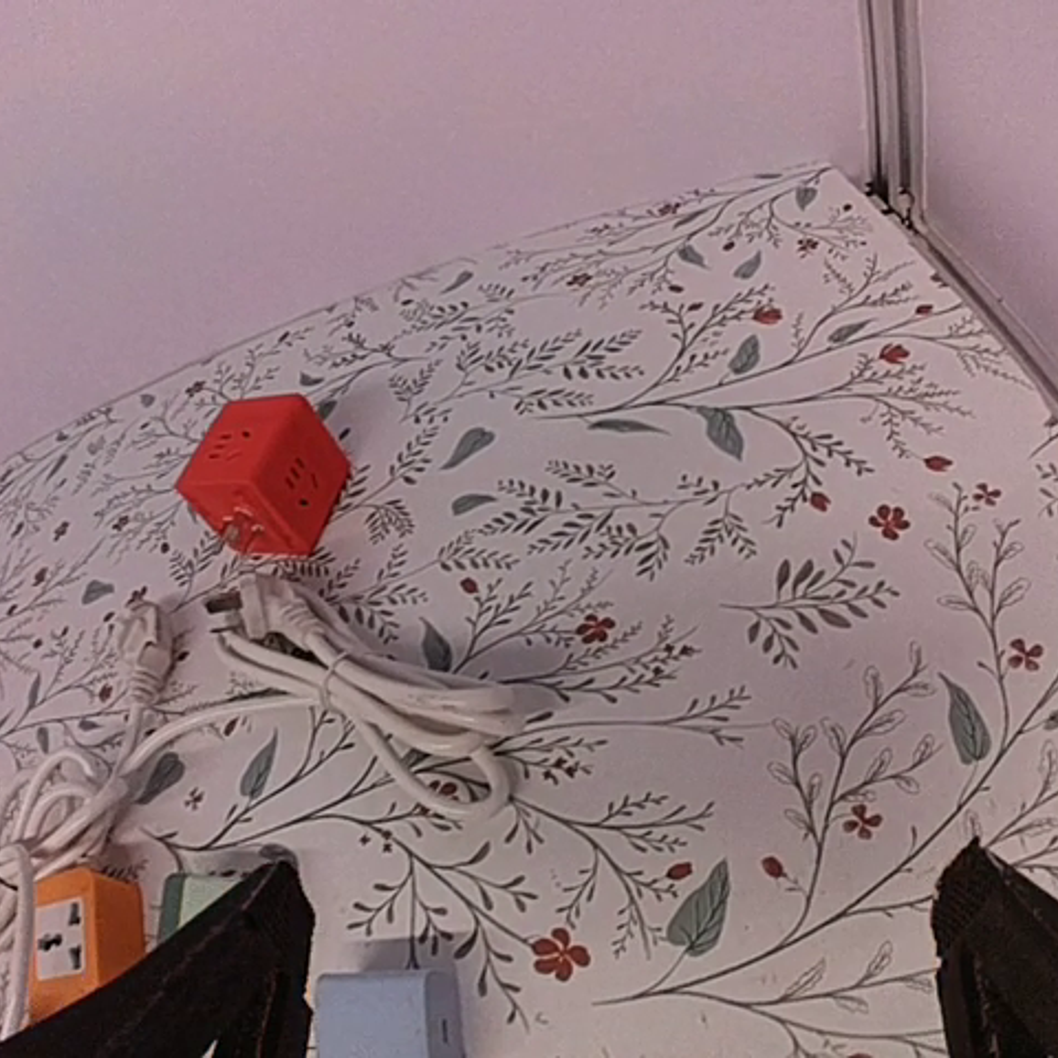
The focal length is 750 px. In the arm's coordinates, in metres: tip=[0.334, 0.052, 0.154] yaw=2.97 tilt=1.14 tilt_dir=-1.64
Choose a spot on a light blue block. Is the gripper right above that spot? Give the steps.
Light blue block: pixel (373, 1015)
Spot straight below the gripper: (726, 980)
Error right in the picture ~ -0.107 m
Error up in the picture ~ -0.014 m
Picture right, in the arm's axes = (cos(yaw), sin(yaw)) = (cos(2.97), sin(2.97)) = (-0.985, 0.171)
Picture up, in the arm's axes = (-sin(yaw), cos(yaw)) = (-0.171, -0.985)
Move = error right * picture right + error up * picture up = -0.107 * (-0.985, 0.171) + (-0.014) * (-0.171, -0.985) = (0.108, -0.005) m
Target = tip + move = (0.334, 0.052) + (0.108, -0.005) = (0.442, 0.047) m
Distance to move = sqrt(0.108**2 + (-0.005)**2) = 0.108 m
Lined up (within 0.02 m)? 0.108 >= 0.02, so no
